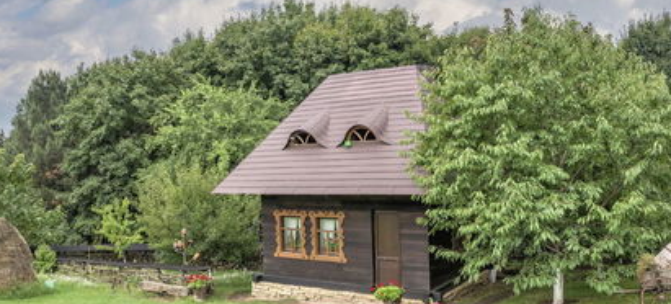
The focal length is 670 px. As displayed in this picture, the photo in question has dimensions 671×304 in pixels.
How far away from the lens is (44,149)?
47.9m

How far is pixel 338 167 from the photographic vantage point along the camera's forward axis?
813 inches

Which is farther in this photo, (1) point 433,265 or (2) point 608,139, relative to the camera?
(1) point 433,265

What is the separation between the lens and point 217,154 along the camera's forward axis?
3049 centimetres

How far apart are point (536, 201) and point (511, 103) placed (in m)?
2.51

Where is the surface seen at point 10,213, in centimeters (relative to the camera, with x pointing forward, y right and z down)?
(2834, -1412, 266)

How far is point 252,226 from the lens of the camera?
92.0 ft

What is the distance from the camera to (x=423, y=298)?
1926 cm

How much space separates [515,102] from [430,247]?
474 centimetres

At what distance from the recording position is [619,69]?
60.7 feet

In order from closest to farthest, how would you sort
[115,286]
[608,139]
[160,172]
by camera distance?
[608,139] → [115,286] → [160,172]

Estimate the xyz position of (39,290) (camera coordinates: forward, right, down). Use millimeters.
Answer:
(22615, -10242, 4781)

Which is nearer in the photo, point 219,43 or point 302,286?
point 302,286

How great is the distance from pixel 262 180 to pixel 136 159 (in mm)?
15621

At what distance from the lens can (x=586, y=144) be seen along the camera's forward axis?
16.3 metres

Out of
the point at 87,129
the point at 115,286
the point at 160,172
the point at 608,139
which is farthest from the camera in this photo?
the point at 87,129

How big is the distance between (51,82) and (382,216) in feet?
144

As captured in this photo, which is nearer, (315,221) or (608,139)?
(608,139)

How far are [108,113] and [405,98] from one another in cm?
1961

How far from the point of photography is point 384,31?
3608cm

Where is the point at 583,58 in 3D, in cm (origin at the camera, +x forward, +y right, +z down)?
(1752, 632, -239)

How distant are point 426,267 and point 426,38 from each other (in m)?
22.1

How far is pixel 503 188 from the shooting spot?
54.0 ft
